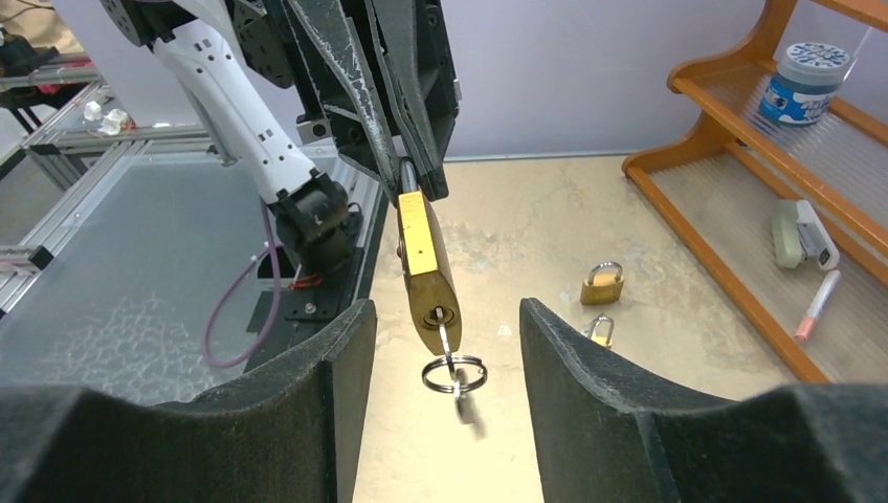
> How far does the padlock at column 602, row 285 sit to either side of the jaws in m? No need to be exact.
0.18 right
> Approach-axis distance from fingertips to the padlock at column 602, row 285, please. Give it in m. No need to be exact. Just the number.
0.23
